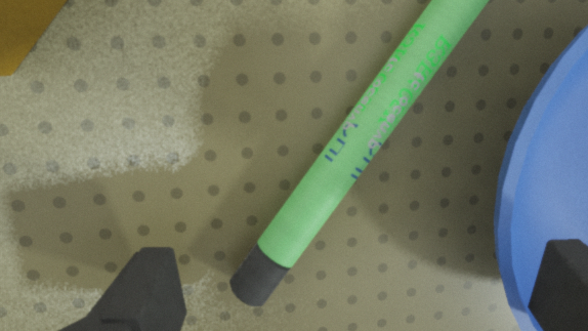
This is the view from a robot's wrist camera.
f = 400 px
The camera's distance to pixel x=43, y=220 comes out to 9.4 cm.
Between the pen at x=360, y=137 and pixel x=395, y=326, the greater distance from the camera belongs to pixel x=395, y=326.
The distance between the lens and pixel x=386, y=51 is 9.6 cm.
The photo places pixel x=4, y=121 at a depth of 8.8 cm.
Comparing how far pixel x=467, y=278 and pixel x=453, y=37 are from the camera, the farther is pixel x=467, y=278.
